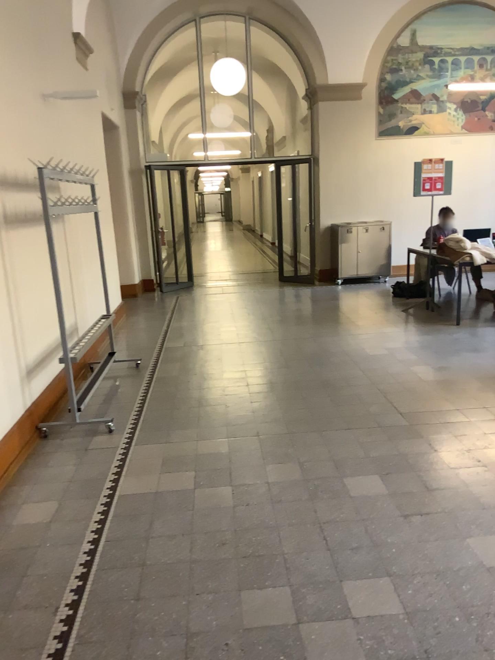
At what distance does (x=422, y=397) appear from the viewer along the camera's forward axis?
402 centimetres

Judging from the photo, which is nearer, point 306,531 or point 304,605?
point 304,605

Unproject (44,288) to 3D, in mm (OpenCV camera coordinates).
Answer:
(-1416, -238, 3814)

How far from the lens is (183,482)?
9.84 feet

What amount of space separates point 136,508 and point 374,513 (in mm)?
1174

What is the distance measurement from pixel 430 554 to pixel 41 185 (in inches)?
110

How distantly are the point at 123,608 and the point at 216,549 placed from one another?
18.7 inches

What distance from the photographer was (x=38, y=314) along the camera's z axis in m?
3.74

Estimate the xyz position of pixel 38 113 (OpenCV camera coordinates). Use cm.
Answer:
(-163, -165, 429)

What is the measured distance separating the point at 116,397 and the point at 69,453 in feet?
3.20

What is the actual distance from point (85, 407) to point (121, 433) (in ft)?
1.89

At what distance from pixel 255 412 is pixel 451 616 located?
212 centimetres

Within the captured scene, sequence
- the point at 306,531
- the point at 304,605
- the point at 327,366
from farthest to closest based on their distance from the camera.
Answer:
1. the point at 327,366
2. the point at 306,531
3. the point at 304,605

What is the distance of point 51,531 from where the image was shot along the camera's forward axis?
2590 mm

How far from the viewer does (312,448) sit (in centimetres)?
332

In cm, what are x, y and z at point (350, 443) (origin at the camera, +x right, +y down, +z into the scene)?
(64, 74, 336)

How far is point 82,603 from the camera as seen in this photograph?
2119mm

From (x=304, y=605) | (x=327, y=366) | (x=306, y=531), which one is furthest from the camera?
(x=327, y=366)

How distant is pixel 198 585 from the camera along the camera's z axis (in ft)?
7.17

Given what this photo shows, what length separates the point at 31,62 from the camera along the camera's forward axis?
408cm

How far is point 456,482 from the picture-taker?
2.82 m

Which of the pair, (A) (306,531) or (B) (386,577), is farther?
(A) (306,531)
